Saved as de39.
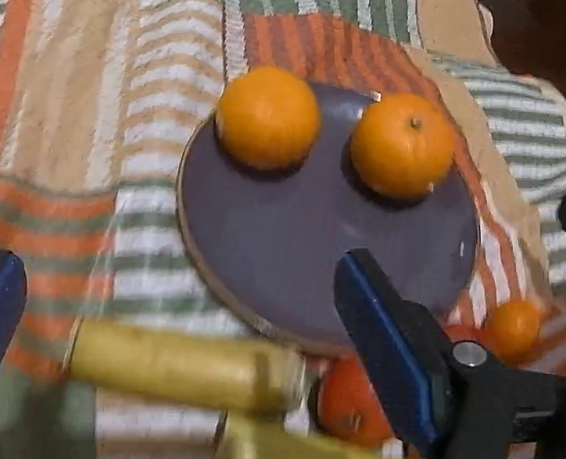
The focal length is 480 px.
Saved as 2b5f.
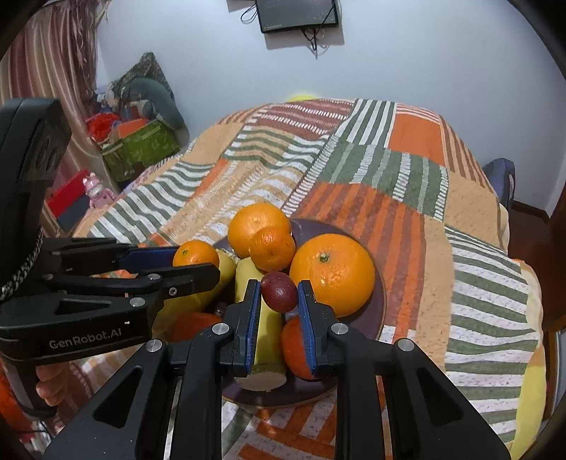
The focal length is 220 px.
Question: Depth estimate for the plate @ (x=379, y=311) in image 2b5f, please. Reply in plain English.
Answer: Roughly 5.9 inches.

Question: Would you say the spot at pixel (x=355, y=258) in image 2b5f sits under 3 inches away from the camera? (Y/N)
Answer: N

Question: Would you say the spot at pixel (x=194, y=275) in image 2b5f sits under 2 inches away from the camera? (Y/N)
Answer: N

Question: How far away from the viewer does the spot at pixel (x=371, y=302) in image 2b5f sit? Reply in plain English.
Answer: The camera is 6.4 inches from the spot at pixel (x=371, y=302) in image 2b5f.

